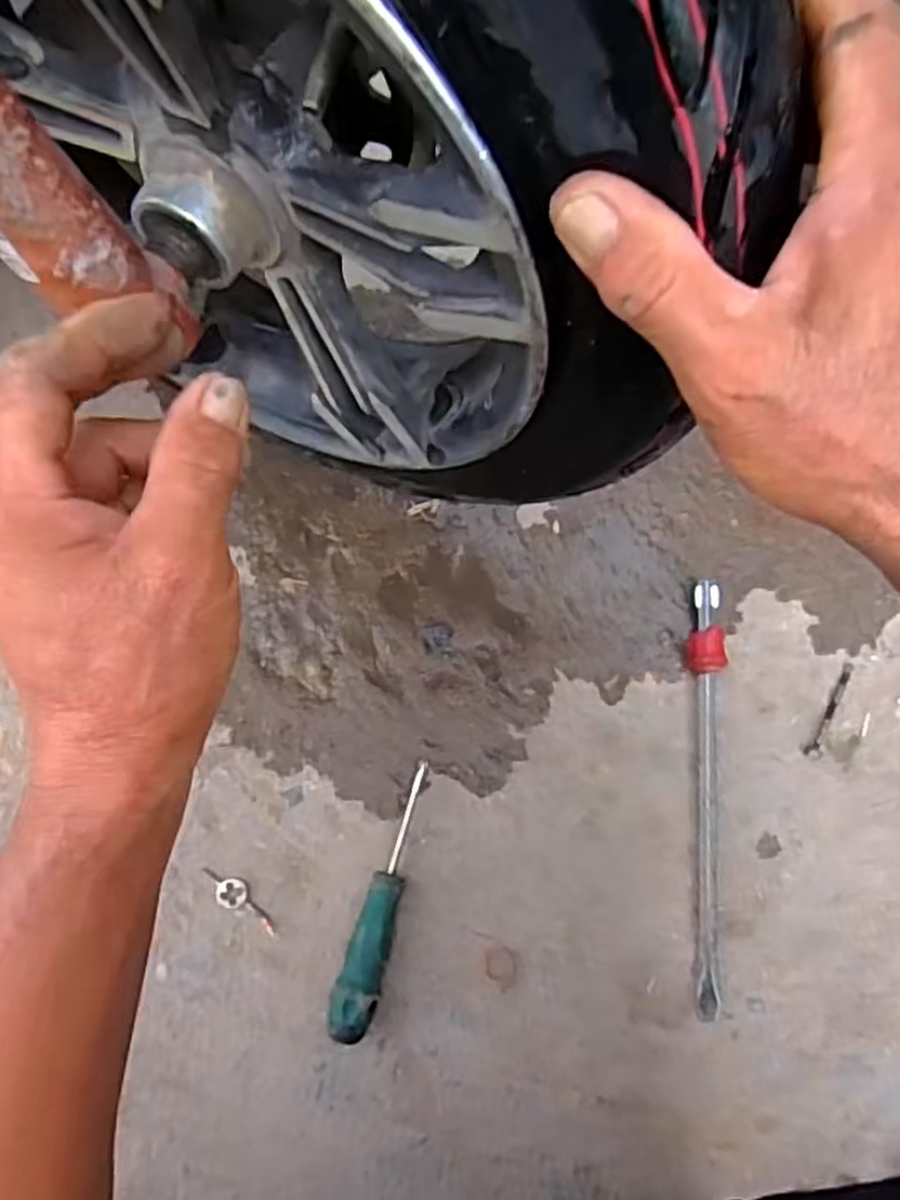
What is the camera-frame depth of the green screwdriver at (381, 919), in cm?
50.0
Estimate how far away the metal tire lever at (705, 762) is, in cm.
52.0
